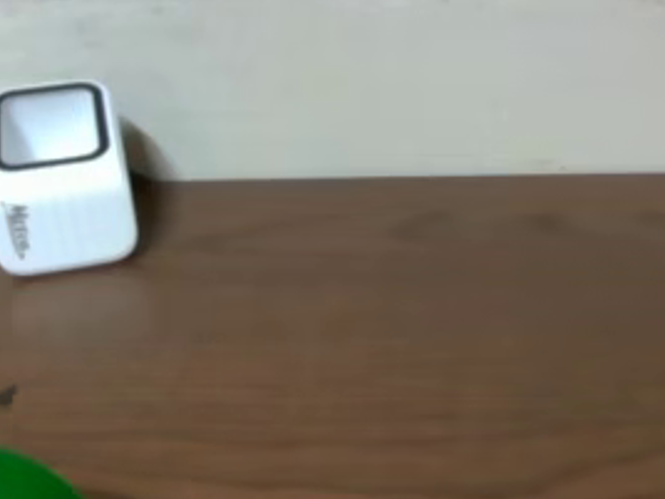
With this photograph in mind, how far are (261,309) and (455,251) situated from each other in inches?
5.08

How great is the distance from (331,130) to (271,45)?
0.072m

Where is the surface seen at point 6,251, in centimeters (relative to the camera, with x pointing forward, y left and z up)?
(48.7, 19.6, -0.2)

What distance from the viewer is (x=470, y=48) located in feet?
1.830

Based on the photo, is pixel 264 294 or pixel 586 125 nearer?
pixel 264 294

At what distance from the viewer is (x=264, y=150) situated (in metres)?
0.605

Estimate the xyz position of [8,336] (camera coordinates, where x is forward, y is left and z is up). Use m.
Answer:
(0.444, 0.178, -0.048)

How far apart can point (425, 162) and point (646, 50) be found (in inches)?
6.58

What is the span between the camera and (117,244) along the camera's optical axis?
19.78 inches

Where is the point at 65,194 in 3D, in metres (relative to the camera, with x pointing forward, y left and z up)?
(0.480, 0.157, 0.032)

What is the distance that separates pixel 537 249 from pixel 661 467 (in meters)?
0.194

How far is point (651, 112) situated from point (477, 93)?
12.3 cm

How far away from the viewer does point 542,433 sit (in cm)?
34.9

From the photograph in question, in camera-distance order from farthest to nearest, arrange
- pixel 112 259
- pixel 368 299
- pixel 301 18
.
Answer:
1. pixel 301 18
2. pixel 112 259
3. pixel 368 299

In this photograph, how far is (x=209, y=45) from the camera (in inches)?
22.58

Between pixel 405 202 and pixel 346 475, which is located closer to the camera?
pixel 346 475

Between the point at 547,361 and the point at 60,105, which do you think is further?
the point at 60,105

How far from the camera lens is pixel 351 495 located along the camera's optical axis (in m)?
0.323

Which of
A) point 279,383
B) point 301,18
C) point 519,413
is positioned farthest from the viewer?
point 301,18

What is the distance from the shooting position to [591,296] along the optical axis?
0.444m

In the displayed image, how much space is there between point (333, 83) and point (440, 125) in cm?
8.2

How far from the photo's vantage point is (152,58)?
0.581 m

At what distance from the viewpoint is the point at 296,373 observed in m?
0.398
